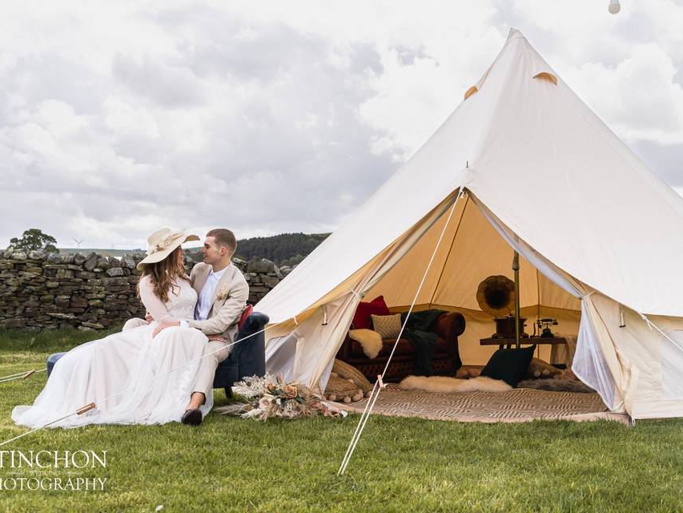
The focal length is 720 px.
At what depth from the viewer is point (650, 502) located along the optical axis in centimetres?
247

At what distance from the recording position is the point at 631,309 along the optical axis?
13.3ft

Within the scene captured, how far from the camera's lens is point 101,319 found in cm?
894

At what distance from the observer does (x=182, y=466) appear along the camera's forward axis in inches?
112

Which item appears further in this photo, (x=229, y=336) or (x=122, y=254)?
(x=122, y=254)

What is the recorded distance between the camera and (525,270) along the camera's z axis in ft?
24.4

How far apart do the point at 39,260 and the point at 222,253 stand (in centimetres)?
541

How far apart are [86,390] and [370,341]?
2581mm

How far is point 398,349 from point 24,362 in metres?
3.80

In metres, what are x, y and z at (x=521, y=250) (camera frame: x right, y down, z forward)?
(1.08, -0.04, 4.30)

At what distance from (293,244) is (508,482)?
31.2 ft

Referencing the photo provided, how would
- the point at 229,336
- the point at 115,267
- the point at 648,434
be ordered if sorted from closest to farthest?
the point at 648,434 < the point at 229,336 < the point at 115,267

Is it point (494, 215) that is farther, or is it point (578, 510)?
point (494, 215)

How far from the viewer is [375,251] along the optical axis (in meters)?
4.45

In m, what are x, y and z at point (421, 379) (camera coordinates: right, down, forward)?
(0.63, 0.97, 5.65)

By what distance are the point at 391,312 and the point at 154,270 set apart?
3.64m

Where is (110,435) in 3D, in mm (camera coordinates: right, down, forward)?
(-1081, 836, 3360)

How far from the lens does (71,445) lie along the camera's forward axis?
3171 millimetres

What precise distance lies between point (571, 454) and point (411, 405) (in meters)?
1.61

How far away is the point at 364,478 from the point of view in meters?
2.69

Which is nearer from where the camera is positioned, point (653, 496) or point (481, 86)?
point (653, 496)

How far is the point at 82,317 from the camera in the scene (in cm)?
891

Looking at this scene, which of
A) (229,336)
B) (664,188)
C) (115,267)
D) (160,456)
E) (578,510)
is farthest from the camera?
(115,267)
